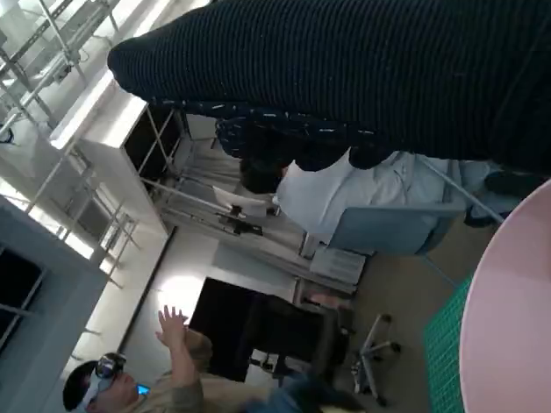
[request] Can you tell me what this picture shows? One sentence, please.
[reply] A sideways view of an indoor room with metal racks, a person in a white top on a chair, another person with a device on their head raising a hand, and a dark ribbed sleeve close to the camera.
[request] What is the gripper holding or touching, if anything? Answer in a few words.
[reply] Nothing that can be seen
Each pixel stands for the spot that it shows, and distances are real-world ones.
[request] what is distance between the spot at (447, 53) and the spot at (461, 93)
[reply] 8 mm
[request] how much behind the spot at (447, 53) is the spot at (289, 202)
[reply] 1212 mm
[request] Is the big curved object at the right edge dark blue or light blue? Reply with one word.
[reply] Pink
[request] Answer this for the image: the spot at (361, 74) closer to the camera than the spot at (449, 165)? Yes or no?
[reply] yes
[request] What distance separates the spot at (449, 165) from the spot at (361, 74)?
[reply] 1146 mm
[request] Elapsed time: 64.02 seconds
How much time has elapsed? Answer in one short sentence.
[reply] The elapsed time is 64.02 seconds.
